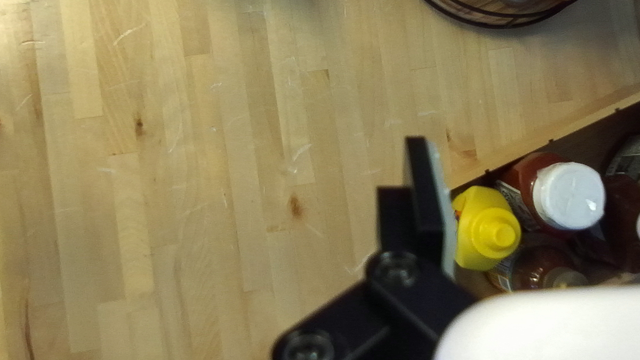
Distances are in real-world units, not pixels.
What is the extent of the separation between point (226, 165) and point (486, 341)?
529 millimetres

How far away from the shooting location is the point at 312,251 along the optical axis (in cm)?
60.0

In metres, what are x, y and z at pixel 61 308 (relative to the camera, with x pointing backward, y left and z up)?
(-0.596, 0.247, -0.123)

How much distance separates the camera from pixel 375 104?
1.977 feet

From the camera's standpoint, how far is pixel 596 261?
0.51m

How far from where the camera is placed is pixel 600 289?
0.09m

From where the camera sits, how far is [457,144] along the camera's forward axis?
603 mm

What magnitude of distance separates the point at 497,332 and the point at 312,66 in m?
0.54

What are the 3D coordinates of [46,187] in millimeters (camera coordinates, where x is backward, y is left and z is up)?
(-597, 265, -6)

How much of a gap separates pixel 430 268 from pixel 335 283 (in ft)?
1.62

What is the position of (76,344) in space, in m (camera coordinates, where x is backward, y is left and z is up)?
(-0.596, 0.232, -0.157)

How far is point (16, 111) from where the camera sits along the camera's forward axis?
23.51 inches

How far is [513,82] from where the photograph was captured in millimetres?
605

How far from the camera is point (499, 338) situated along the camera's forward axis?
85 mm

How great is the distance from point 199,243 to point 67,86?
0.20m

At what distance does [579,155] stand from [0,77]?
1.897 feet

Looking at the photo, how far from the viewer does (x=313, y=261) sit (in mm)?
600

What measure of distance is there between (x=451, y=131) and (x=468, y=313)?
1.733 feet
